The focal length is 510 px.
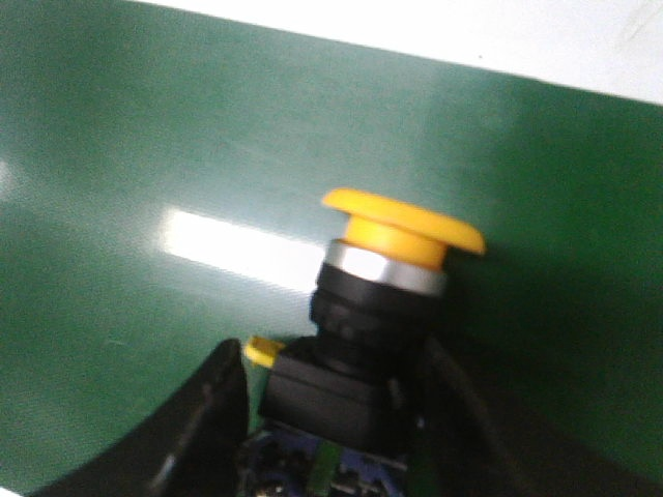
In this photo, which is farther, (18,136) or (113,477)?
(18,136)

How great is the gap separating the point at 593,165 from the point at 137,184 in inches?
4.97

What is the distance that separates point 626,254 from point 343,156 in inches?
3.01

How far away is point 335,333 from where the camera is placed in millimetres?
100

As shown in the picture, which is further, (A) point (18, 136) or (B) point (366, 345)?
(A) point (18, 136)

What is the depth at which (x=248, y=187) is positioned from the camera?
0.481 ft

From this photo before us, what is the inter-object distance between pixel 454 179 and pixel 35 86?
13.1 cm

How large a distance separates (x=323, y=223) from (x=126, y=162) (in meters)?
0.06

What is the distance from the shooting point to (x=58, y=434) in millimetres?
148

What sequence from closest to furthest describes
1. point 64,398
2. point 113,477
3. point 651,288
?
point 113,477
point 651,288
point 64,398

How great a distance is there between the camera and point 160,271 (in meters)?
0.15

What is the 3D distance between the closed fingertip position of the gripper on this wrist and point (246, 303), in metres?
0.04

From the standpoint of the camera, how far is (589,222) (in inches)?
5.15

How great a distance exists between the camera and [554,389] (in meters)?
0.13

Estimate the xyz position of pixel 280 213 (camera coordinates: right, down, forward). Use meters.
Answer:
(-0.014, -0.006, 0.144)

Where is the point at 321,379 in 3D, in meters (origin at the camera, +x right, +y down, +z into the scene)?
(-0.001, 0.027, 0.096)

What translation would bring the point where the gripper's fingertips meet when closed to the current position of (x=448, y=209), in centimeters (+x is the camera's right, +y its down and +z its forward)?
(2.9, -3.9, 2.0)

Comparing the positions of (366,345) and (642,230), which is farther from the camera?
(642,230)

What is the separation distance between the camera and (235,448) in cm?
9.7

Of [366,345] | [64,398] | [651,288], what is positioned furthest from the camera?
[64,398]

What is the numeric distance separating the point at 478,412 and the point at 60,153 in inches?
5.53

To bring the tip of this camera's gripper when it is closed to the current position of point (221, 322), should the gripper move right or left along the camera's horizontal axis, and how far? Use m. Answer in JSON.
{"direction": "left", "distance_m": 0.033}

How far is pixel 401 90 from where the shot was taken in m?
0.14

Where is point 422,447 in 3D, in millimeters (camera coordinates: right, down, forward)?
(24, 53, 130)

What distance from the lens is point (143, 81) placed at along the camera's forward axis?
0.509 feet

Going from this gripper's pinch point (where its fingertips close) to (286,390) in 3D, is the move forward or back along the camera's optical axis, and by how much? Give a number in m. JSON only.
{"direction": "back", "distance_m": 0.019}

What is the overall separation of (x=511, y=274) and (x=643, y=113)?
0.05 meters
